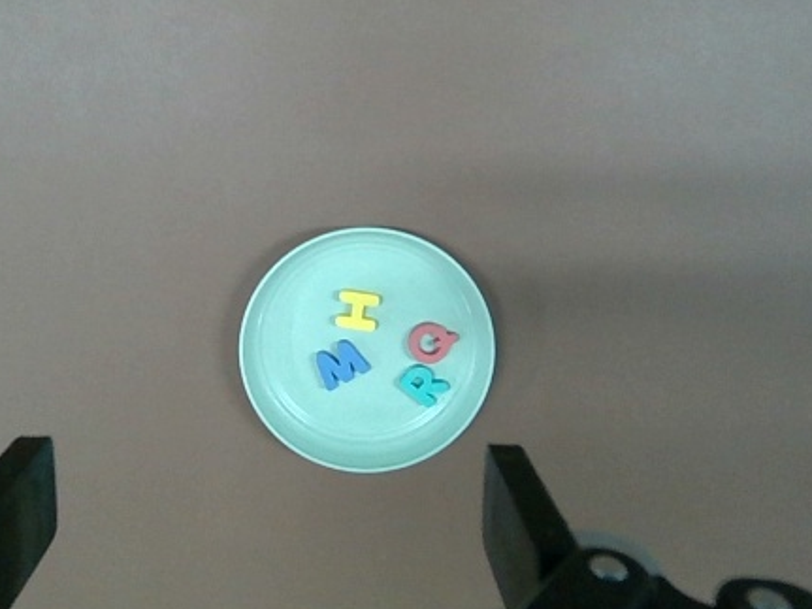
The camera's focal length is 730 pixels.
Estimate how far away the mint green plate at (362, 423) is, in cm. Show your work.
Real size ≈ 19.9 cm
Edge pixels: (240, 350), (494, 350)
Size in the image = 494 - 240 = 254 px
Depth = focal length · real size / size in the image = 730 · 19.9 / 254 = 57.2 cm
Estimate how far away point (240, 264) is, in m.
0.585
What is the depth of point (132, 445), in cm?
60.7
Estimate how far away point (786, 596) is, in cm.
9.5
